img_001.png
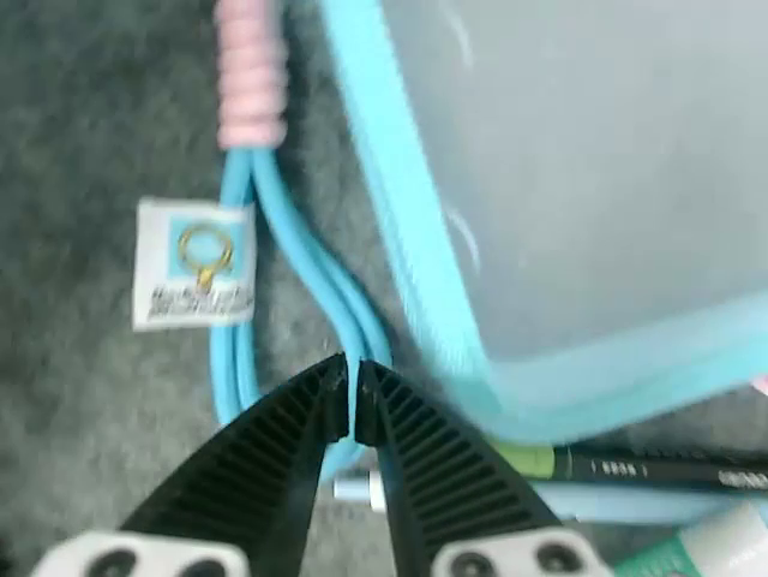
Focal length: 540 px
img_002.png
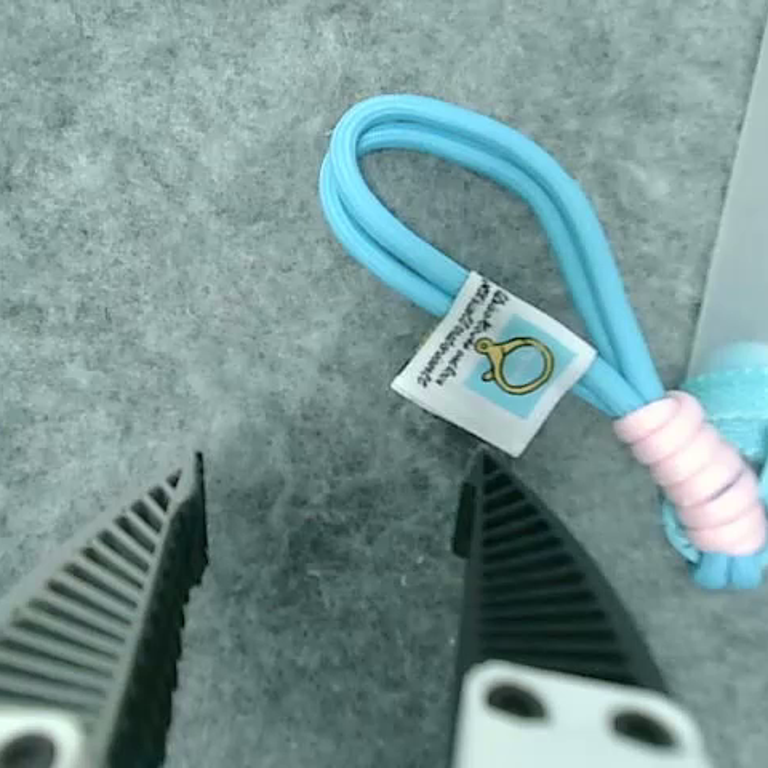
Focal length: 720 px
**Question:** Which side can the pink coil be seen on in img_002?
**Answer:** Right.

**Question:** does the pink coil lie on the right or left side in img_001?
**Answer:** Left.

